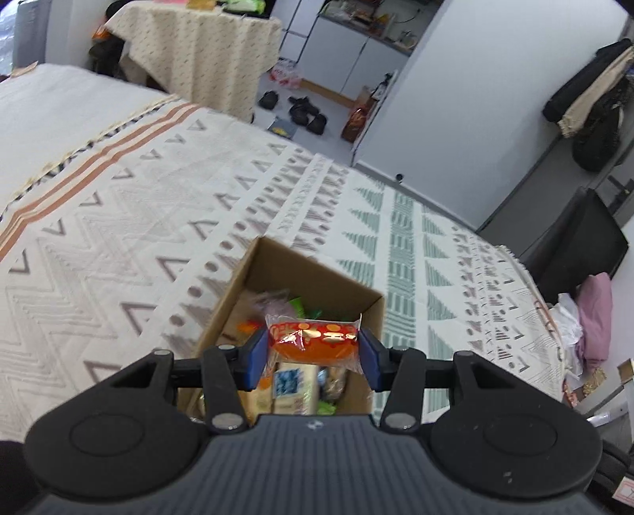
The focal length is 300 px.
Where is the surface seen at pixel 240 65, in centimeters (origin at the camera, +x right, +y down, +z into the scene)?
(-22.0, -59.1, 71.6)

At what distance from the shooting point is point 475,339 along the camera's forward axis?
470 millimetres

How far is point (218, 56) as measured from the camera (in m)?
0.653

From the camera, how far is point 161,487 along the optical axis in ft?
0.119

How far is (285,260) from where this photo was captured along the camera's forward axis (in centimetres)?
30.5

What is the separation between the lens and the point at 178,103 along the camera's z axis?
1.972ft

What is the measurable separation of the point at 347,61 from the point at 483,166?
5.108ft

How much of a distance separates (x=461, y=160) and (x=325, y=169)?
3.872 feet

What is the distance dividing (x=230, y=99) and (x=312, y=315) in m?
0.739

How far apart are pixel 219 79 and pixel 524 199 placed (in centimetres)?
160.0

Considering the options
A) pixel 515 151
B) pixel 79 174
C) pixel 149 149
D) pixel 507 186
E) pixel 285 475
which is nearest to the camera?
pixel 285 475

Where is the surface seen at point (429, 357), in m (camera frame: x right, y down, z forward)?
(0.175, 0.141, 0.406)

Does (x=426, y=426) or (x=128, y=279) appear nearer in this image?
(x=426, y=426)

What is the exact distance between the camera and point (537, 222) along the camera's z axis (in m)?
1.175

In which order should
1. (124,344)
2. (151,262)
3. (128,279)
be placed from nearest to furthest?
(124,344)
(128,279)
(151,262)

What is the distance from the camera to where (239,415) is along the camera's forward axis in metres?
0.062

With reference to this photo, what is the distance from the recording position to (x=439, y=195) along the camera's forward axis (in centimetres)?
162.1

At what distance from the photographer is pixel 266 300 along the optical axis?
0.298 metres

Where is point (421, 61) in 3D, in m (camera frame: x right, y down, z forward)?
(0.528, -0.997, 1.128)

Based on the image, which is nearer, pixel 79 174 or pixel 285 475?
pixel 285 475

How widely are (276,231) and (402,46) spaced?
2.712 m

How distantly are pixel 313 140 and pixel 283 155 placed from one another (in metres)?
1.197

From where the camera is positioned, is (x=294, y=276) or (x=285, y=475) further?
(x=294, y=276)
